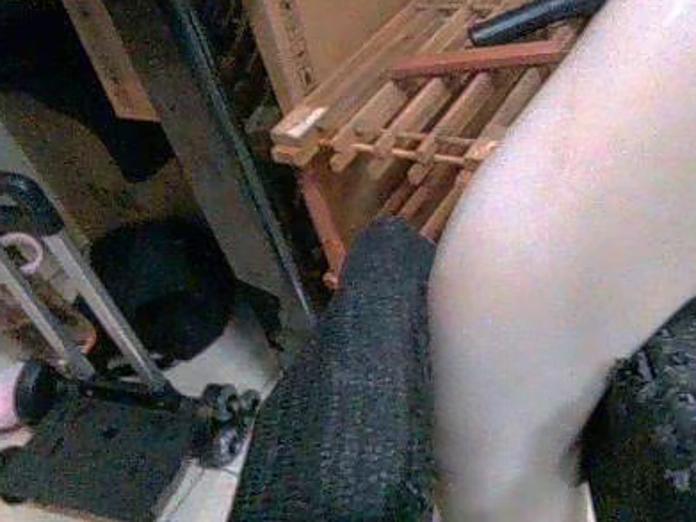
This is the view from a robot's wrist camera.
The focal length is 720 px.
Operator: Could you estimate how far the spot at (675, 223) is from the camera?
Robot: 5.8 centimetres
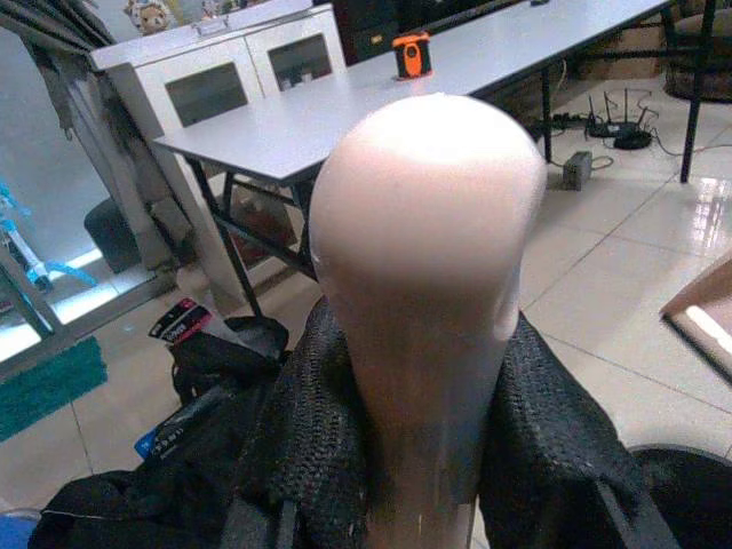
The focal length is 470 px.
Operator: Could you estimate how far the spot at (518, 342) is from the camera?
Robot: 6.8 centimetres
